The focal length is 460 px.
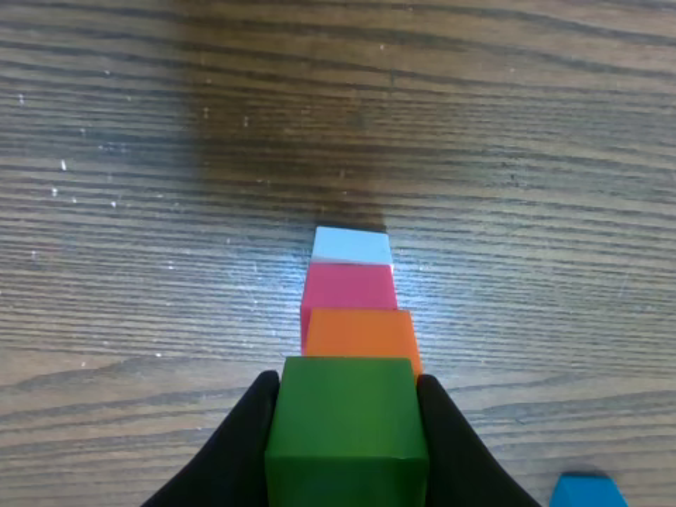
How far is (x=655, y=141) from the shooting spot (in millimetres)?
152

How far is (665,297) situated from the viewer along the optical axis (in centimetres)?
17.5

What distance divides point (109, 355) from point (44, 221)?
0.059 m

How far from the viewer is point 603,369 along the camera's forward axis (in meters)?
0.188

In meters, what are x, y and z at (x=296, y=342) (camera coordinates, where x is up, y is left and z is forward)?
(-0.036, 0.017, 0.186)

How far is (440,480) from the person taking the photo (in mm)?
72

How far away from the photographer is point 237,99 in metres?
0.150

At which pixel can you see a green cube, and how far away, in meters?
(347, 440), 0.077 meters

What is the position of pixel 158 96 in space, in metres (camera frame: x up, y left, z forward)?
(0.051, 0.058, 0.150)

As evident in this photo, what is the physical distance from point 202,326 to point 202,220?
0.146 feet

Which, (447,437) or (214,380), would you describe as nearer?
(447,437)

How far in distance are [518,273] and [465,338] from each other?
3.4cm

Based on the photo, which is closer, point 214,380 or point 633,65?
point 633,65

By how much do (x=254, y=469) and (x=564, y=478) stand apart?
196 mm

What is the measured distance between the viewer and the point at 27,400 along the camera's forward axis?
200 mm

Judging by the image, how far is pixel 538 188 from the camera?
159 mm

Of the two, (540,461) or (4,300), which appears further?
(540,461)

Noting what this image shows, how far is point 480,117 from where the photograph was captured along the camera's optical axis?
0.151 meters
